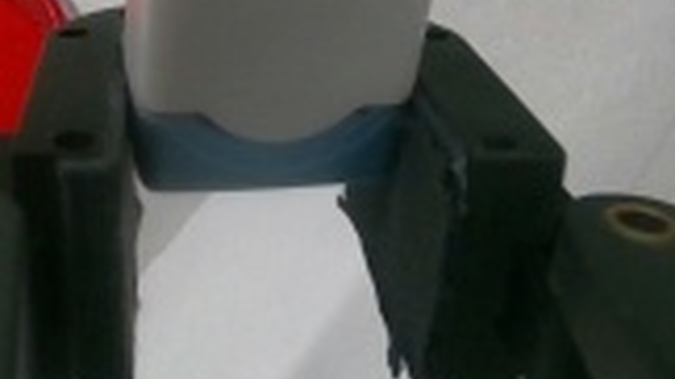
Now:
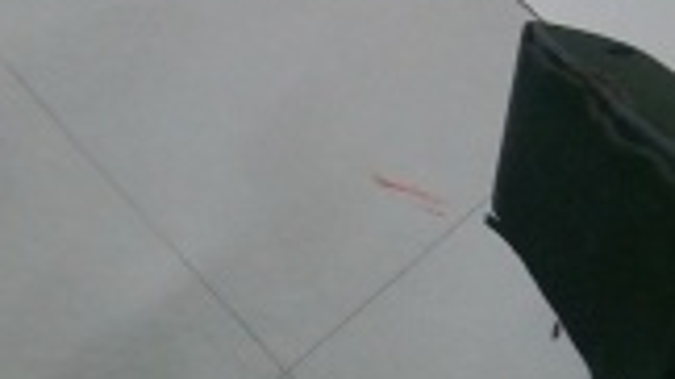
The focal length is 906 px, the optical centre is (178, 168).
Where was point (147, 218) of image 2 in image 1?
out of view
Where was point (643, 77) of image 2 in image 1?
on the gripper
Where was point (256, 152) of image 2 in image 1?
out of view
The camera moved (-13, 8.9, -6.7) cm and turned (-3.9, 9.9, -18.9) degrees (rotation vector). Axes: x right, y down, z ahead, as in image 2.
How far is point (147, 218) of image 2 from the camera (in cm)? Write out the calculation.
Same point in image 1: out of view, so can't triangulate
Depth by eye ≈ 15.3 cm
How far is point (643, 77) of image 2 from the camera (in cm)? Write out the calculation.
Same point in image 1: it moves with the camera, so can't triangulate
Depth by eye ≈ 9.2 cm
